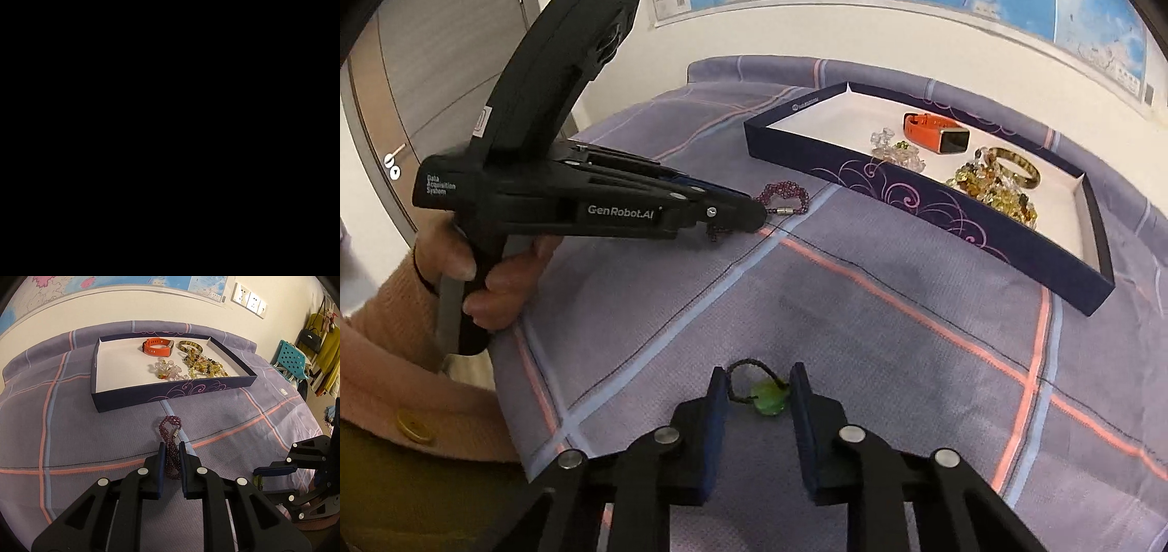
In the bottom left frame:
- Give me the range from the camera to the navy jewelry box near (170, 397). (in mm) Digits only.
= 172
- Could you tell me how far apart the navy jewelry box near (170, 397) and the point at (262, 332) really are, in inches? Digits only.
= 26.5
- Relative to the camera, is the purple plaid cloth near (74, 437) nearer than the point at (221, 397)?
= yes
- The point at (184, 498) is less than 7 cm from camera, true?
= no
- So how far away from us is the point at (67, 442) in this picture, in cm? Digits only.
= 10.7
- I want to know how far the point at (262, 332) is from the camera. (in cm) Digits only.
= 45.5
